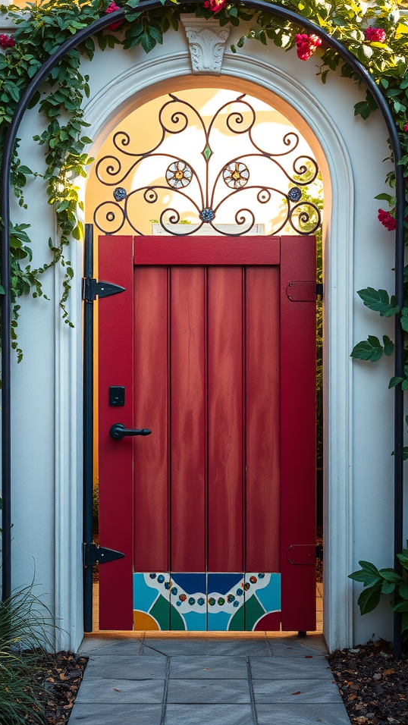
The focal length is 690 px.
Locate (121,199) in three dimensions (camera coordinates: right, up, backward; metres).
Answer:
(-0.42, 0.83, -3.51)

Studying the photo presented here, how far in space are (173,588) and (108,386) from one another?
3.53 feet

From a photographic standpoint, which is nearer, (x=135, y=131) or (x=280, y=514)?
(x=280, y=514)

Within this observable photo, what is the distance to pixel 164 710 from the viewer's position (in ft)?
9.11

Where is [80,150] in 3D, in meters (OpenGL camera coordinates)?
(-0.58, 1.00, -3.26)

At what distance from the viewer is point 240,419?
11.5 feet

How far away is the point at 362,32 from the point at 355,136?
450 millimetres

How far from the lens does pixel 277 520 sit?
352 cm

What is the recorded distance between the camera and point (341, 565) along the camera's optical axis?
3.32 meters

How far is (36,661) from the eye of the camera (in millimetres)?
3133

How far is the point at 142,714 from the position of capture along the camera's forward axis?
2747 millimetres

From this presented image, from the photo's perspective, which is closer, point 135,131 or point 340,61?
point 340,61

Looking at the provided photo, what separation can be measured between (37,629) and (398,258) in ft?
7.98

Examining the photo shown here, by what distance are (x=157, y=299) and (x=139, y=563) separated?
1351 mm

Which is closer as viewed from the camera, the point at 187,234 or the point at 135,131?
the point at 187,234

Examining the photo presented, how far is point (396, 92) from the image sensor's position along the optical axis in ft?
10.4

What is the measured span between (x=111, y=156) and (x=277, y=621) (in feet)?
8.20

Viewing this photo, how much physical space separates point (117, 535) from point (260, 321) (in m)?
1.30

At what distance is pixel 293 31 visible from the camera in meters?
3.21

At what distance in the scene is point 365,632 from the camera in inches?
131

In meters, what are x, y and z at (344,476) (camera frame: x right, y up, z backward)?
(0.67, -0.55, -3.31)
